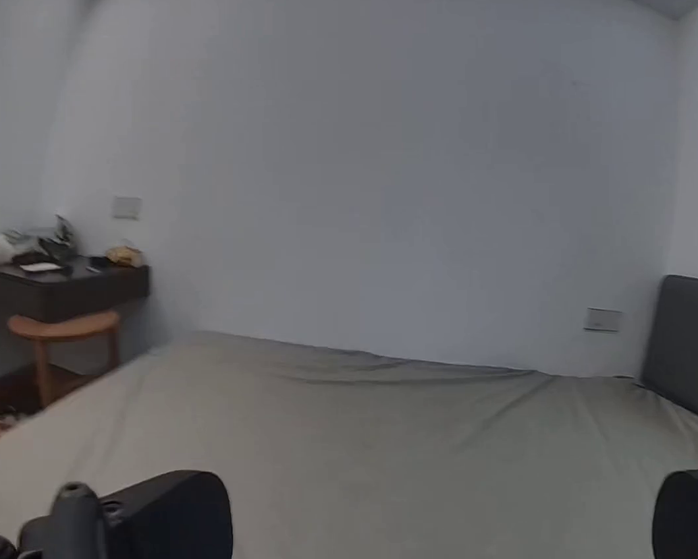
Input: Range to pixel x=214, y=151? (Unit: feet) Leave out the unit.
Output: 4.9
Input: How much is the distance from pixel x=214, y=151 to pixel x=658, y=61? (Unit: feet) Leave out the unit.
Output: 6.7
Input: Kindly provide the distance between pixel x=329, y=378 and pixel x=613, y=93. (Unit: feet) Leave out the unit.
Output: 5.3
